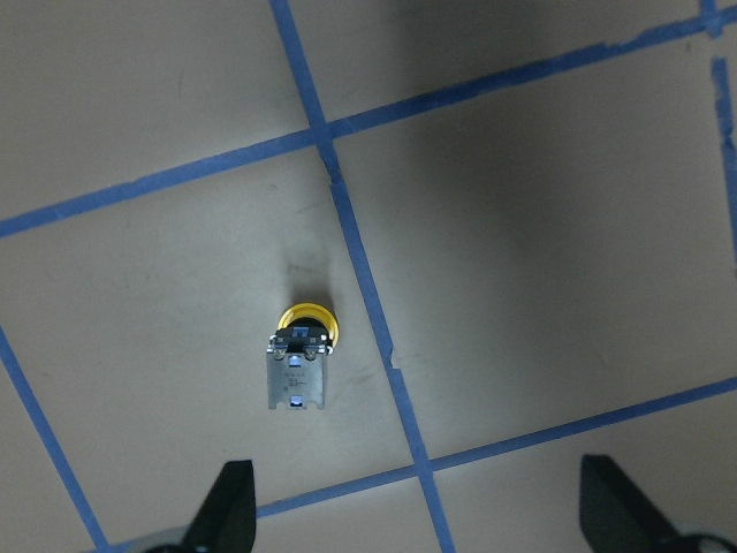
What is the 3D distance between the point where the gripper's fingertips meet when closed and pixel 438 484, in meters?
0.245

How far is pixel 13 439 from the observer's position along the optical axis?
36.7 cm

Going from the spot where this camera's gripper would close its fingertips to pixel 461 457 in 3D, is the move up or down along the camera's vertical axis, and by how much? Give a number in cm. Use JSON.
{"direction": "down", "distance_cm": 7.0}

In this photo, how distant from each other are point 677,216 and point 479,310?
0.455 feet

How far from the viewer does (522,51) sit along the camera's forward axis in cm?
31.4

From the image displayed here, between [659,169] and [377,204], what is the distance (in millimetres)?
178

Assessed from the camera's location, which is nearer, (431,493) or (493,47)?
(493,47)

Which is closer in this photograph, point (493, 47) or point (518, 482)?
point (493, 47)

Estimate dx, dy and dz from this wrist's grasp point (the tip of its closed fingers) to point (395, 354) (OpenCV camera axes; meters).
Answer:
(0.004, -0.007, 0.199)

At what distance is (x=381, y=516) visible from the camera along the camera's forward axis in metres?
0.390

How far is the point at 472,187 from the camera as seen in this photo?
0.333 m

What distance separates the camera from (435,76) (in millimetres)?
316

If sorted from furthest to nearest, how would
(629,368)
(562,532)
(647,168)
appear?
(562,532), (629,368), (647,168)

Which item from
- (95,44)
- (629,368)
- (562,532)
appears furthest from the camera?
(562,532)

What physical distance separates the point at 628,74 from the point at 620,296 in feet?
0.456

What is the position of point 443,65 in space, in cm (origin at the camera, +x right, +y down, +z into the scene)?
(4.3, -12.6, 31.5)

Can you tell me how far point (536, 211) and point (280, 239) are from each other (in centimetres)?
16.3

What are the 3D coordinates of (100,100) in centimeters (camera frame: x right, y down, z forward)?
(-16.0, -10.5, 31.5)

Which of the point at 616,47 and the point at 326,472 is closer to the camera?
the point at 616,47

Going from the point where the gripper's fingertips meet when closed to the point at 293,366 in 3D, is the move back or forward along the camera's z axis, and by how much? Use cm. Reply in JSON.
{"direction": "forward", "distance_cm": 11.8}

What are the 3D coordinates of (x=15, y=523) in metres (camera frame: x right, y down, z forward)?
(-0.257, 0.177, 0.382)

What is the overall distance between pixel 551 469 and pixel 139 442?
0.291 meters

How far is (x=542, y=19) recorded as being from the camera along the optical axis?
0.310 metres

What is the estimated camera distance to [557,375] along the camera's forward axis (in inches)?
14.40

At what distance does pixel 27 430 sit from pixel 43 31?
0.846ft

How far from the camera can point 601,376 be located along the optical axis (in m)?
0.367

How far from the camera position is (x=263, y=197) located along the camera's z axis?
0.331 m
